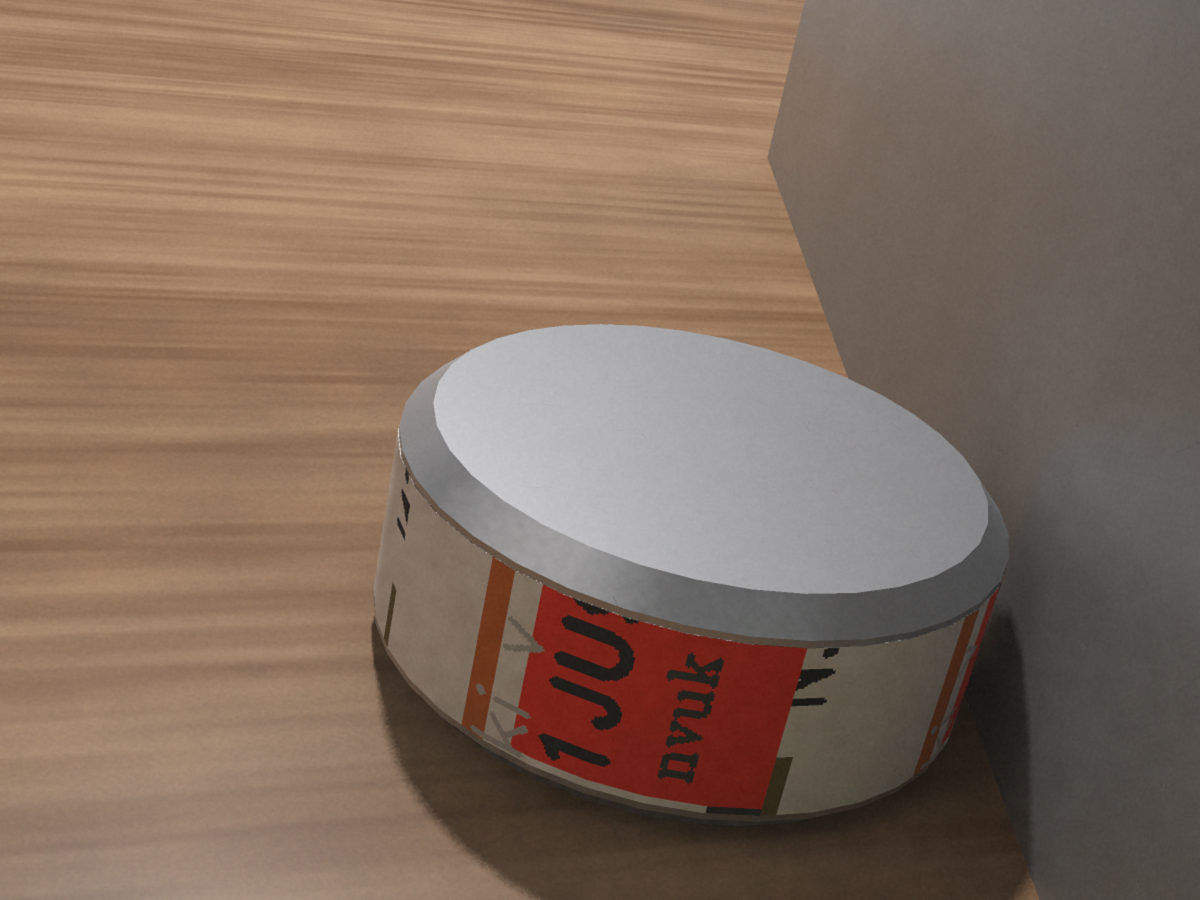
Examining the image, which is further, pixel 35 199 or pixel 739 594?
pixel 35 199

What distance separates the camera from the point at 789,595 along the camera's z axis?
21.0 centimetres

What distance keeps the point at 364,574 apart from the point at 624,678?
0.064 m

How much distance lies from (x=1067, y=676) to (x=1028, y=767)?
1.6cm

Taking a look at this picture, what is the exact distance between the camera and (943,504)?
9.41 inches

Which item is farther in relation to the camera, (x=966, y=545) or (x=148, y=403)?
(x=148, y=403)

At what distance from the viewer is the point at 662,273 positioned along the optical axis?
1.314 feet

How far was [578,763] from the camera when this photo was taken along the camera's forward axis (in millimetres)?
218

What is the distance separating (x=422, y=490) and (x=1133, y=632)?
0.289ft

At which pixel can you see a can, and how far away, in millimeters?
(684, 572), 209 millimeters

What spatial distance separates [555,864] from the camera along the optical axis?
0.696 feet

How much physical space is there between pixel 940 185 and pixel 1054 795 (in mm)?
132

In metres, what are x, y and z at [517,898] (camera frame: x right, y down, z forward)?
(-0.010, 0.052, 0.206)

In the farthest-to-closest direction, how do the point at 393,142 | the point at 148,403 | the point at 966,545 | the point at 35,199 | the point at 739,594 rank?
the point at 393,142
the point at 35,199
the point at 148,403
the point at 966,545
the point at 739,594

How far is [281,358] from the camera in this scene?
1.060 feet

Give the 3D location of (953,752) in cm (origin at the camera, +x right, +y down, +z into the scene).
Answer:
(5.0, 4.3, 25.0)

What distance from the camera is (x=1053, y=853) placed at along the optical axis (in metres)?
0.222

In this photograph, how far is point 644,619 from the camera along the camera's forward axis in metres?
0.207
